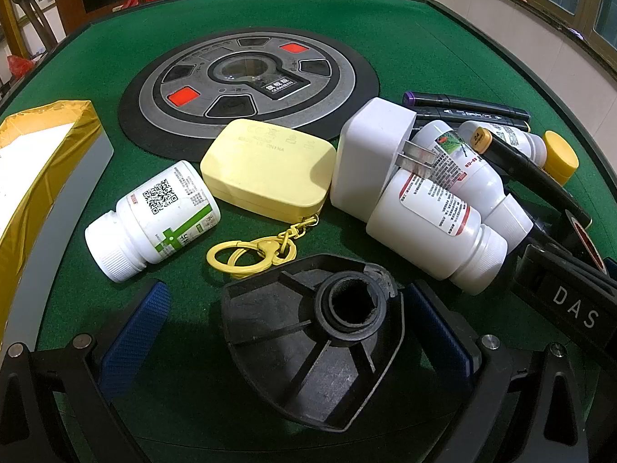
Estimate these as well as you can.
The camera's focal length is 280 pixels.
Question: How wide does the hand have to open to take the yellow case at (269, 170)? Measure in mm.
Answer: About 63 millimeters.

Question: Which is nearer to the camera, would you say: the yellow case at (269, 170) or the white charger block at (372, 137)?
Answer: The white charger block.

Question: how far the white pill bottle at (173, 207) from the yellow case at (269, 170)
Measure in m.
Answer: About 0.047 meters.

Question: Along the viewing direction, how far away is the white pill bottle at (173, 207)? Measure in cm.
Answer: About 11.4 centimeters.

